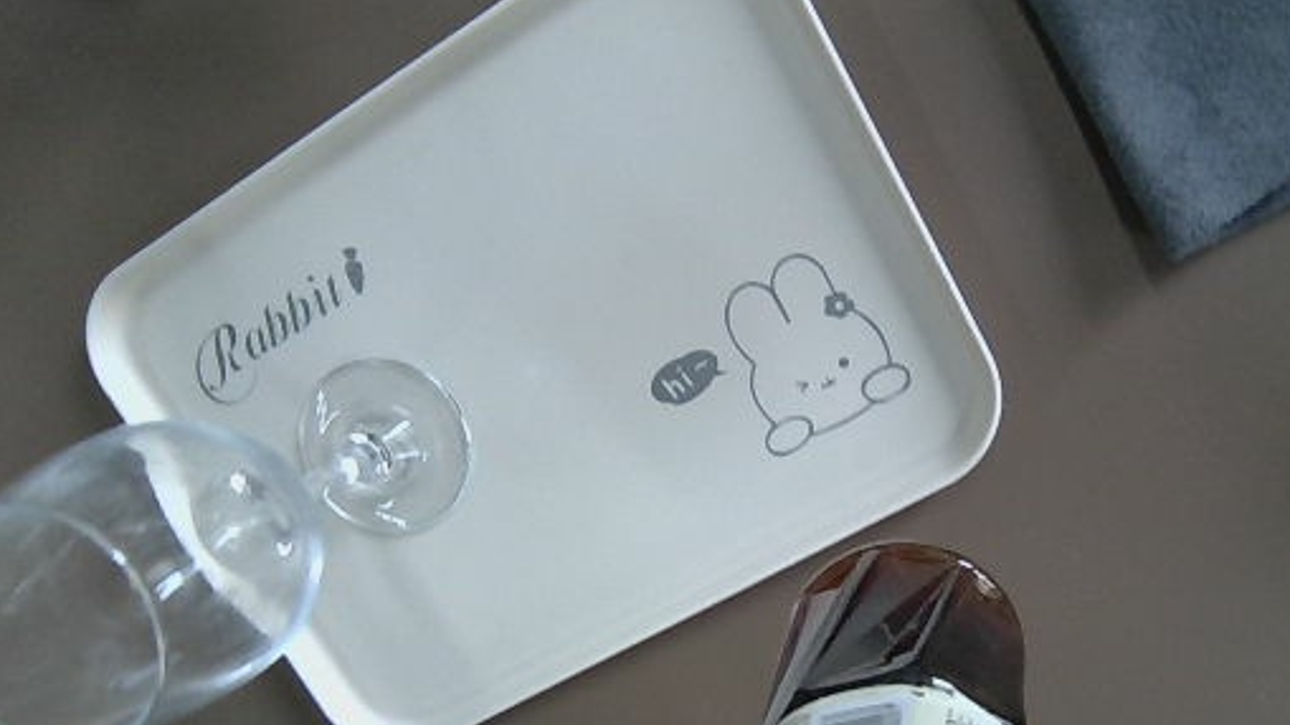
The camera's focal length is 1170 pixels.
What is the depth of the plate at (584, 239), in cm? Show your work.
Physical size ≈ 22.5 cm
Edges: (395, 75), (674, 621)
Size in the image = √((674 − 395)² + (621 − 75)²) = 613 px
Distance = focal length × physical size / size in the image = 1170 × 22.5 / 613 = 42.9 cm
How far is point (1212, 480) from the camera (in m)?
0.430
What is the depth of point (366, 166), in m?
0.433
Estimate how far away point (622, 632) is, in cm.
47.1
